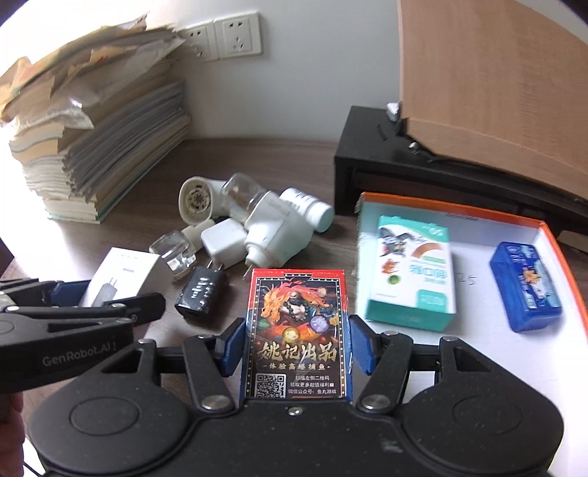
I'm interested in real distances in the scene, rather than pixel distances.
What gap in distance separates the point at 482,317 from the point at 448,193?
0.13 m

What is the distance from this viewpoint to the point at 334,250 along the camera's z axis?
27.7 centimetres

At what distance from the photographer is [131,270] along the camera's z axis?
164mm

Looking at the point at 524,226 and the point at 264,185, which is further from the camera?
the point at 264,185

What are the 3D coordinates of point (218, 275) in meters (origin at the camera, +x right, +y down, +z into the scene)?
(-0.069, 0.016, 0.238)

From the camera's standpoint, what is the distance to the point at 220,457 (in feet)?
0.13

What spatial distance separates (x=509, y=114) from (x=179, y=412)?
0.38 meters

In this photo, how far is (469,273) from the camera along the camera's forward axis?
23.8cm

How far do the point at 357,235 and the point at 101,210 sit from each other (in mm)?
375

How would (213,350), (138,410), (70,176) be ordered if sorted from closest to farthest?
1. (138,410)
2. (213,350)
3. (70,176)

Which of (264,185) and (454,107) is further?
(264,185)

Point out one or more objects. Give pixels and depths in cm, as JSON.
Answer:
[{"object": "teal box", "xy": [410, 272], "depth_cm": 20.8}, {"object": "black stand", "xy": [423, 161], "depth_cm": 24.8}, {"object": "black charger", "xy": [200, 295], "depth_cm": 22.3}, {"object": "red playing-card box", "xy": [298, 330], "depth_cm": 13.2}, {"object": "blue box", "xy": [526, 286], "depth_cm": 18.3}, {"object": "charger box", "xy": [121, 275], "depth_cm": 16.2}]

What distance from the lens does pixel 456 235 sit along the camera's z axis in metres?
0.26

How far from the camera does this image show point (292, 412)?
0.179 feet

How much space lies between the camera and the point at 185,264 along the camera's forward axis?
0.858 ft

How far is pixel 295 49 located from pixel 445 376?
478mm

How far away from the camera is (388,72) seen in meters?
0.34

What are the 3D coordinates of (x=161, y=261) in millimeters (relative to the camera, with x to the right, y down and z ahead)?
(-91, 3, 172)
